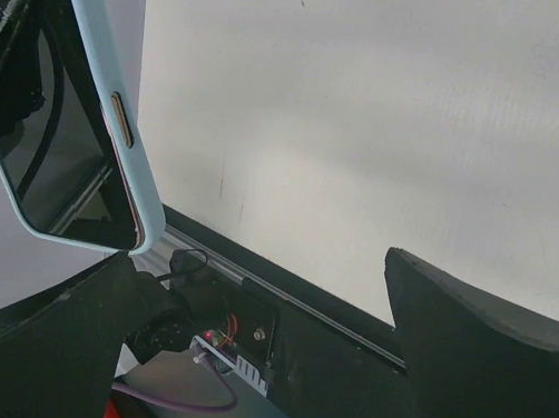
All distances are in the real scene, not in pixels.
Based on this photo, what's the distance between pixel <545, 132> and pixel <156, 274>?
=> 52.8 centimeters
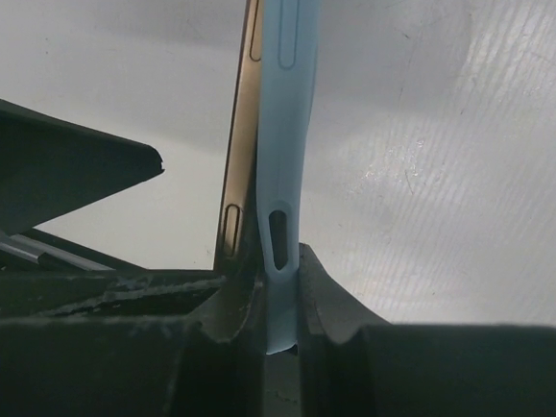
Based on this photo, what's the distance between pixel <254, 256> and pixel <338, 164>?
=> 12.7 centimeters
